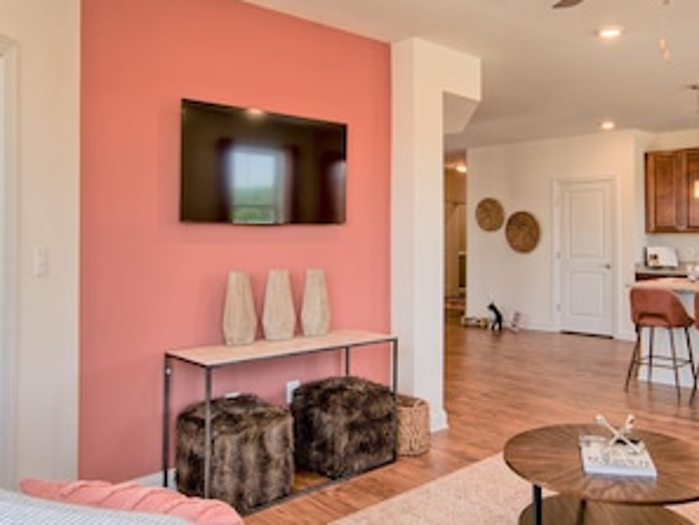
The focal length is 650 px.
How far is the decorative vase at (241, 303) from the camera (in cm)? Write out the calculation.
Edge pixels: (240, 270), (239, 345)
Actual span ~ 38.8 cm
Span in the image = sqrt((240 - 239)**2 + (345 - 270)**2) = 75 px
Distance = focal length * actual span / span in the image = 650 * 38.8 / 75 = 336.3 cm
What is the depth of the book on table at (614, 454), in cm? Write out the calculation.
Edge pixels: (580, 457), (654, 463)
Actual span ~ 26.1 cm
Span in the image = sqrt((654 - 580)**2 + (463 - 457)**2) = 74 px
Distance = focal length * actual span / span in the image = 650 * 26.1 / 74 = 229.3 cm
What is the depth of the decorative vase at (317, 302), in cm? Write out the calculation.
Edge pixels: (316, 267), (315, 336)
Actual span ~ 39.5 cm
Span in the image = sqrt((316 - 315)**2 + (336 - 267)**2) = 69 px
Distance = focal length * actual span / span in the image = 650 * 39.5 / 69 = 372.1 cm
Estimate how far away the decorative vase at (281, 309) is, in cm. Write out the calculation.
Edge pixels: (279, 268), (278, 340)
Actual span ~ 39.4 cm
Span in the image = sqrt((279 - 278)**2 + (340 - 268)**2) = 72 px
Distance = focal length * actual span / span in the image = 650 * 39.4 / 72 = 355.7 cm
